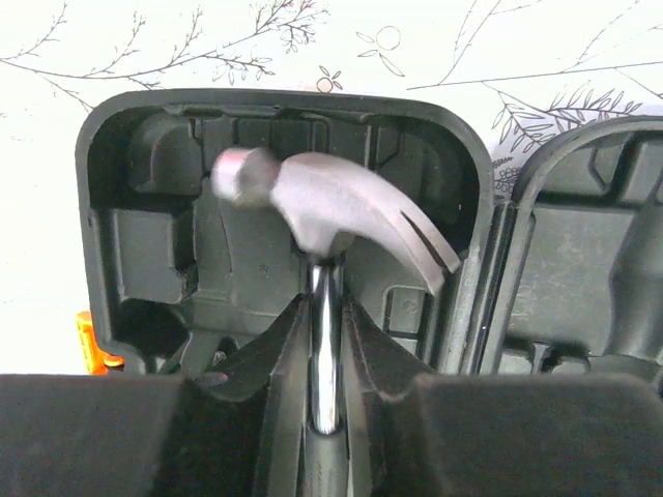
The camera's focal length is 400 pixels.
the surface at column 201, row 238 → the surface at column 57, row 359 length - 5 in.
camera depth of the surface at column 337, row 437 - 6 in.
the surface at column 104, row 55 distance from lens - 6 in.
